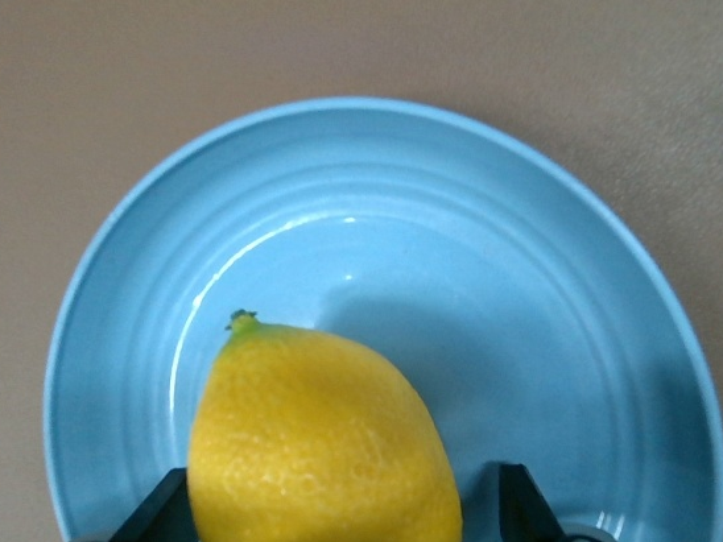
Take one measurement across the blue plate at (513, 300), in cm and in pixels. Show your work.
Actual size ≈ 17.9 cm
Edges: (61, 312), (699, 342)
Size in the image = √((699 − 61)² + (342 − 312)²) = 639 px
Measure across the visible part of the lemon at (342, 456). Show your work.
Actual size ≈ 6.0 cm
Edges: (189, 456), (446, 456)
Size in the image = 446 − 189 = 257 px
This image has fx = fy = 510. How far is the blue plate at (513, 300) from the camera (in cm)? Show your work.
Depth = focal length × actual size / size in the image = 510 × 17.9 / 639 = 14.3 cm
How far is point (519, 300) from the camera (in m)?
0.14
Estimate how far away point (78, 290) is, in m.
0.15
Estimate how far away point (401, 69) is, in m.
0.15
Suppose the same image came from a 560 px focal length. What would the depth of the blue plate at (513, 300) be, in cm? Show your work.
Depth = focal length × actual size / size in the image = 560 × 17.9 / 639 = 15.7 cm
